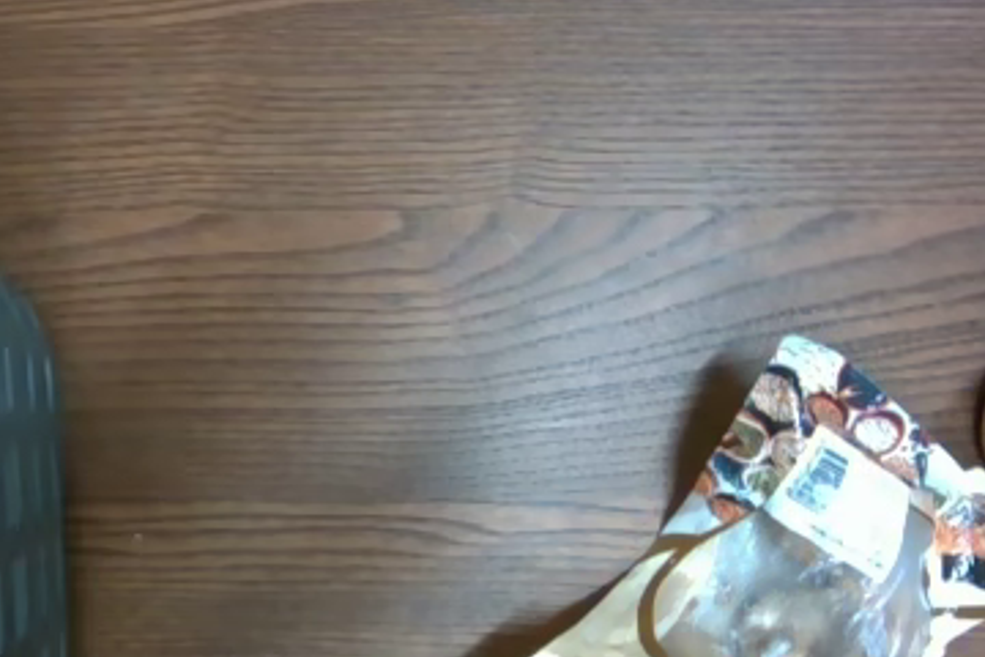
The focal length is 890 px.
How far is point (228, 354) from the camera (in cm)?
37.6
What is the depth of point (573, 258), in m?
0.368
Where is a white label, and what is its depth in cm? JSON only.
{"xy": [838, 502], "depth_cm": 32.0}
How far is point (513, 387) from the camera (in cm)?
37.2
